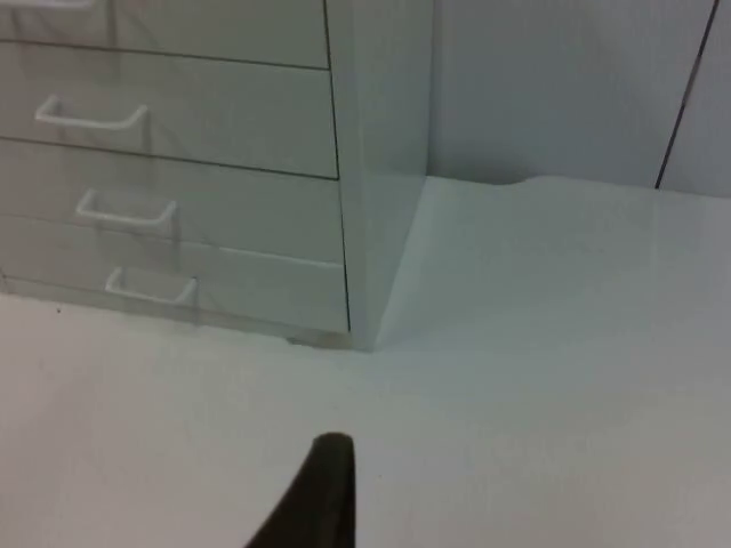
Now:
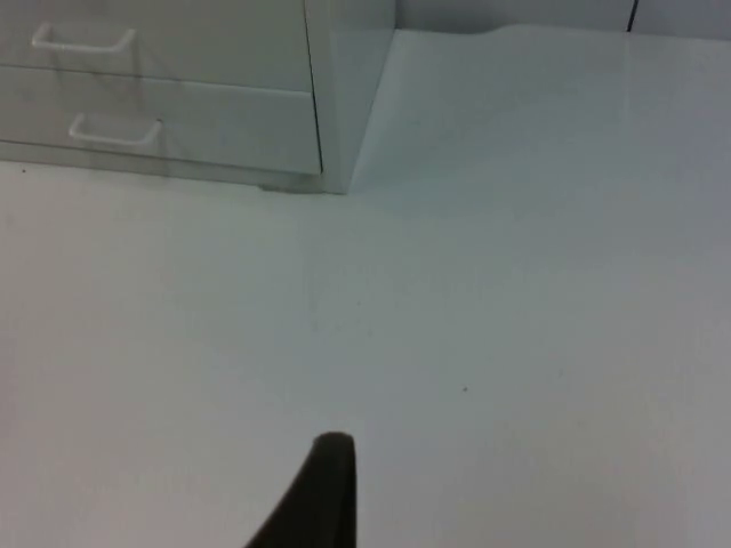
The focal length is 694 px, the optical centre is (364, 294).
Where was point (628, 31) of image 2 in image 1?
[657, 186]
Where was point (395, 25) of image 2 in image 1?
[427, 172]
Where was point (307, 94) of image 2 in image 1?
[338, 265]
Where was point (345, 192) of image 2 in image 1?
[371, 349]
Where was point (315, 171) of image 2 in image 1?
[343, 331]
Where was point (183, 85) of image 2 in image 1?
[219, 250]
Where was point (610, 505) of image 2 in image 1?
out of view
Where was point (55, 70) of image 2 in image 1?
[97, 229]
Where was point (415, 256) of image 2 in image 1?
[439, 425]
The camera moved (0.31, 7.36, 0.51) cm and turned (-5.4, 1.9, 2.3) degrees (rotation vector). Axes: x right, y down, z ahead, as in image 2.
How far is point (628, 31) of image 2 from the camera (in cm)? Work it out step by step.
Same point in image 1: (657, 186)
Lens distortion: small
Without the rotation = (657, 186) rotated by (5.4, -1.9, -2.3) degrees = (630, 108)
Parallax in y = 108 - 31 = 77 px
Pixels from centre = 108 - 294 = -186 px
Depth = (focal length × move down - pixels from centre × move ahead) / parallax = (694 × 7.36 - (-186) × 0.51) / 77 = (5107.84 - (-94.86)) / 77 = 5202.7 / 77 = 67.6 cm
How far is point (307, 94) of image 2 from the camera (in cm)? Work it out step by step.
Same point in image 1: (338, 265)
Lens distortion: small
Without the rotation = (338, 265) rotated by (5.4, -1.9, -2.3) degrees = (312, 200)
Parallax in y = 200 - 94 = 106 px
Pixels from centre = 200 - 294 = -94 px
Depth = (focal length × move down - pixels from centre × move ahead) / parallax = (694 × 7.36 - (-94) × 0.51) / 106 = (5107.84 - (-47.94)) / 106 = 5155.78 / 106 = 48.6 cm
